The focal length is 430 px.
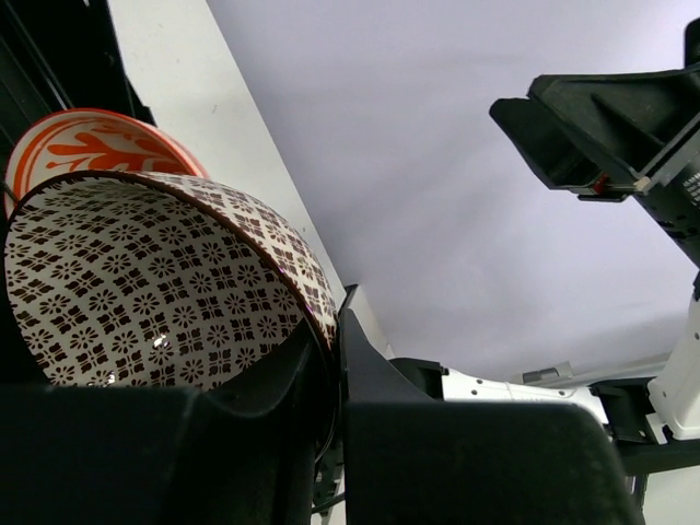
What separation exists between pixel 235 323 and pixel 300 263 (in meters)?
0.070

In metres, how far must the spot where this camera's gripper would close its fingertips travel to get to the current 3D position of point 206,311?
0.060

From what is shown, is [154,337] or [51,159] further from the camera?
[51,159]

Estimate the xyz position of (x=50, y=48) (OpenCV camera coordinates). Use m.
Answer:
(-0.175, -0.127, 0.248)

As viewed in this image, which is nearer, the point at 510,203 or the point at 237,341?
the point at 237,341

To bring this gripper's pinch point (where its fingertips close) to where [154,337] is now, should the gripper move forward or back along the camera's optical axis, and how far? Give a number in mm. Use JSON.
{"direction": "forward", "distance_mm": 24}

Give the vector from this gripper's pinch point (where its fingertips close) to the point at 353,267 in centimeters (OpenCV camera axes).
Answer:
(1.5, -1.4, 60.8)

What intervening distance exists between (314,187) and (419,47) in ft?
0.851

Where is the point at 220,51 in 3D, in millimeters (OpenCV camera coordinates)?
(-176, -293, 583)

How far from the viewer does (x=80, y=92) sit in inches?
10.04

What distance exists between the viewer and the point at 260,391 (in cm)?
7.7

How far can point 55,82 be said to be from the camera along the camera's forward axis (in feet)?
0.851

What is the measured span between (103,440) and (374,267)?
0.721 m

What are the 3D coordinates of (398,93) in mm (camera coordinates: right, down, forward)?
(73, -250, 620)

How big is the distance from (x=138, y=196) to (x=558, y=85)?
0.231 m

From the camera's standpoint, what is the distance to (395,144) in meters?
0.652

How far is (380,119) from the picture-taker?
25.22 inches

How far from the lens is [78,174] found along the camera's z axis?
11.9cm

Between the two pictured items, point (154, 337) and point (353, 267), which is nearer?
point (154, 337)

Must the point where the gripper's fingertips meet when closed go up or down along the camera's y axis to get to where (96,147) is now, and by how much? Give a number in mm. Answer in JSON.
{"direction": "up", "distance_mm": 81}

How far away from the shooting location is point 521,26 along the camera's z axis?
0.554 m

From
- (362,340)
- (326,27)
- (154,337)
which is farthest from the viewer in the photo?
(326,27)

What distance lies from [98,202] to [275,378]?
93mm

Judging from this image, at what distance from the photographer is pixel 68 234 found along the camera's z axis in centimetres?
14.2

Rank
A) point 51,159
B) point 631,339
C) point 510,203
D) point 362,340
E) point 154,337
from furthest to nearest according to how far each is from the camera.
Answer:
point 631,339
point 510,203
point 51,159
point 154,337
point 362,340

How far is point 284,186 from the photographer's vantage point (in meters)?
0.642
